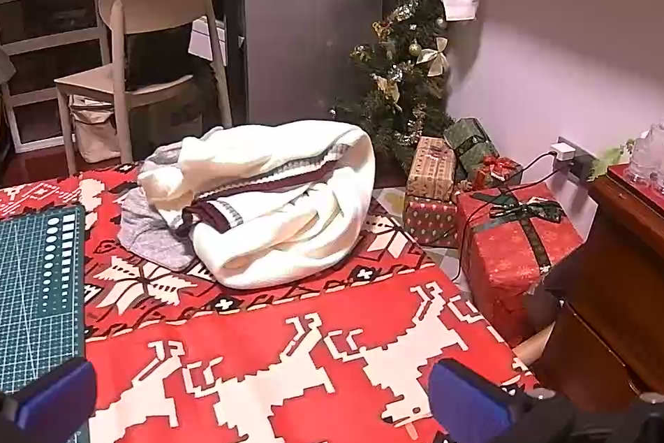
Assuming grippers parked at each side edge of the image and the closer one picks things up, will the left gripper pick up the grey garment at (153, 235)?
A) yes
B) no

A

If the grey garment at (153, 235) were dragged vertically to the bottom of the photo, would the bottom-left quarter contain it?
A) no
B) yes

B

